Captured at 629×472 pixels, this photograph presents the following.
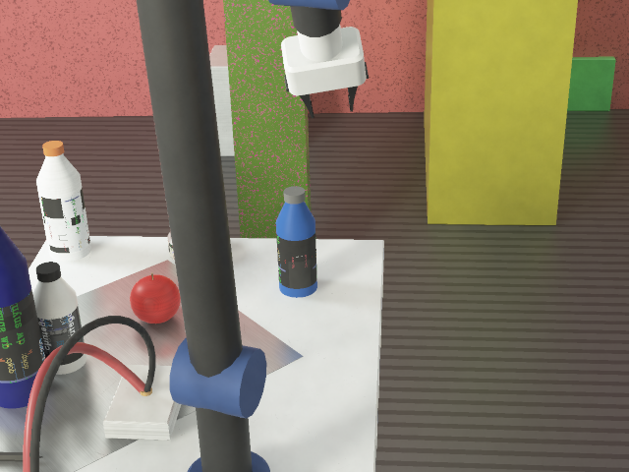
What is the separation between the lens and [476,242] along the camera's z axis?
3071mm

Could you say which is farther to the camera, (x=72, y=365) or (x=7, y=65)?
(x=7, y=65)

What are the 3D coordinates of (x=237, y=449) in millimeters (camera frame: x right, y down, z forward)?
(-82, 226, 1105)

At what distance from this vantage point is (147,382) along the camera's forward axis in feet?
4.167

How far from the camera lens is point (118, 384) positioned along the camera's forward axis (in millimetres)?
1312

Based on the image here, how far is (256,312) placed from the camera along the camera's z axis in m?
1.493

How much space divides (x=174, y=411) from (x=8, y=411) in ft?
0.712

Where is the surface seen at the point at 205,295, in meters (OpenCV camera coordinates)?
(-0.103, 0.057, 0.996)

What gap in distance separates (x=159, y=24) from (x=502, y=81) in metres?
2.196

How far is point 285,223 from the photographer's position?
1471mm

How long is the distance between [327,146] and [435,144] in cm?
72.2

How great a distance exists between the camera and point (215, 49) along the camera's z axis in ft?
11.888

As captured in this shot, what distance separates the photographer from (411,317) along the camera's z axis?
8.994 ft

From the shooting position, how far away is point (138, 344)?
1430 millimetres

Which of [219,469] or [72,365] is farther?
[72,365]

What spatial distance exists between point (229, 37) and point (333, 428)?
1488 mm

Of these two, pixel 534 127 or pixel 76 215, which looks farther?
pixel 534 127
